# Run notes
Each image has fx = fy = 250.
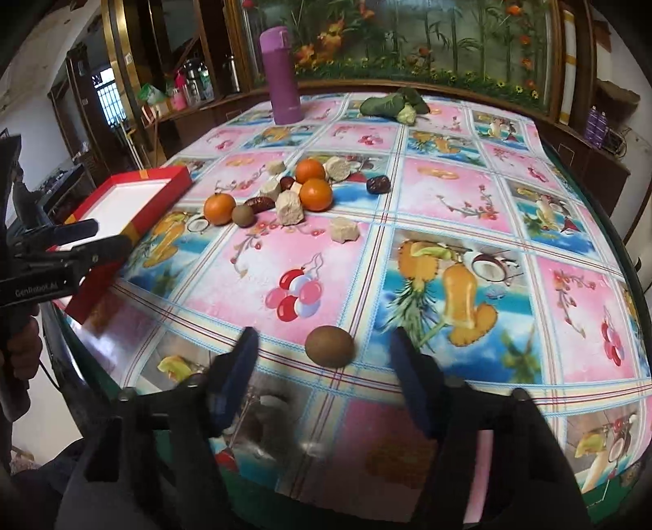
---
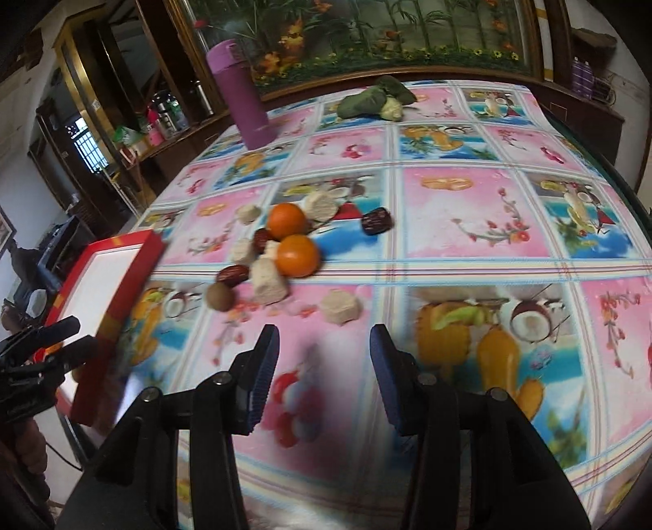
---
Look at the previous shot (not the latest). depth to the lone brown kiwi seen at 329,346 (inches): 4.9
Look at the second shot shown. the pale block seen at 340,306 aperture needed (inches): 1.0
